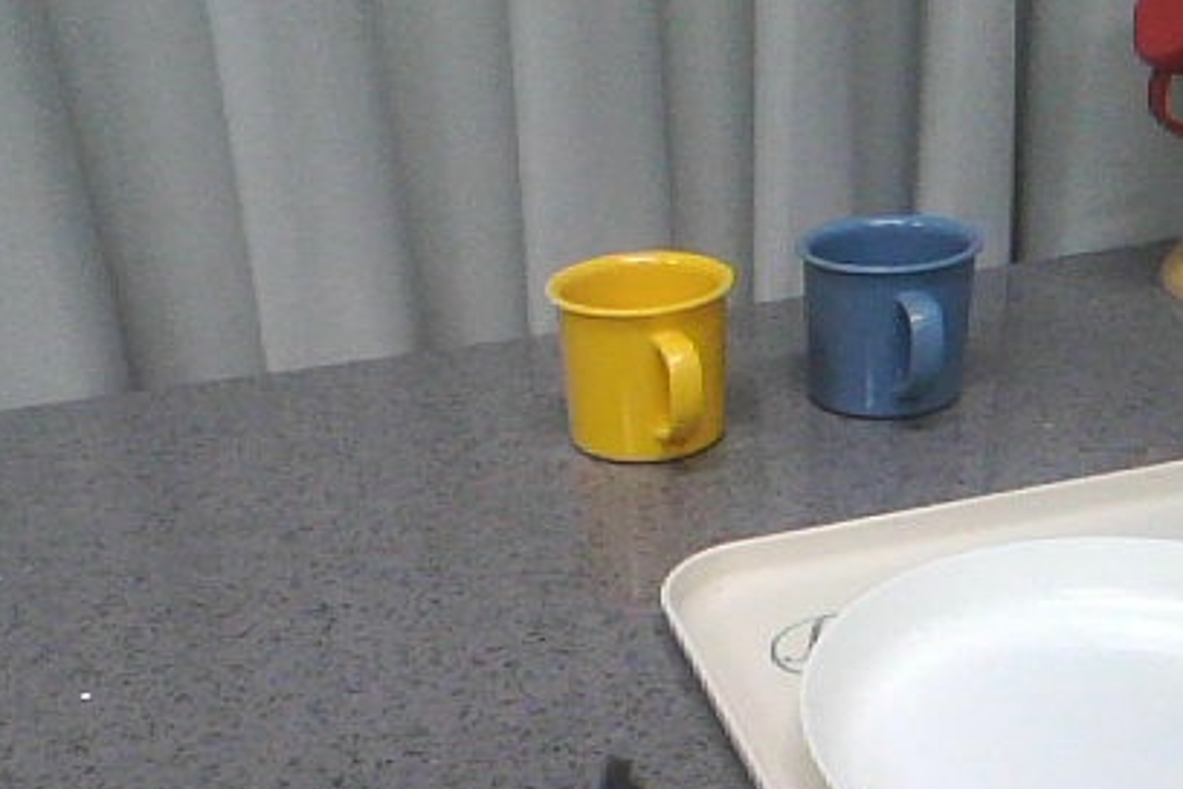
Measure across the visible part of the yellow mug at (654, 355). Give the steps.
Real size ≈ 6.7 cm
Opposite edges: (563, 355), (723, 355)
Size in the image = 723 - 563 = 160 px
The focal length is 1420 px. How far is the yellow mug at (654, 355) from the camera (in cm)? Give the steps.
Depth = focal length × real size / size in the image = 1420 × 6.7 / 160 = 59.5 cm
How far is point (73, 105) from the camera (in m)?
0.66
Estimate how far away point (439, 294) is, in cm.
74.1
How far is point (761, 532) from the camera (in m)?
0.54
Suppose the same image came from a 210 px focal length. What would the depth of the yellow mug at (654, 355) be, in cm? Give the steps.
Depth = focal length × real size / size in the image = 210 × 6.7 / 160 = 8.8 cm
